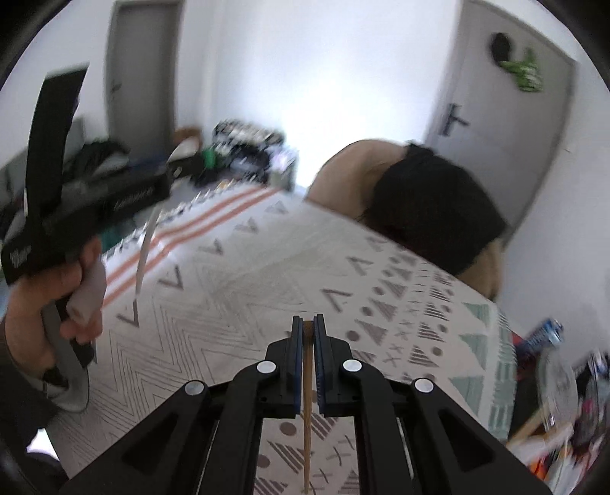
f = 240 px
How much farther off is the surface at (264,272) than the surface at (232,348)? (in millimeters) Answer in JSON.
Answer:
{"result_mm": 86}
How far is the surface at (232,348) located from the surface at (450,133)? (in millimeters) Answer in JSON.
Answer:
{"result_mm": 1562}
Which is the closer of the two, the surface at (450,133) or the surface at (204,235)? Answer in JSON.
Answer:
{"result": "surface at (204,235)"}
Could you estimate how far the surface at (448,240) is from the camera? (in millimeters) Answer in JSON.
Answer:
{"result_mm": 419}
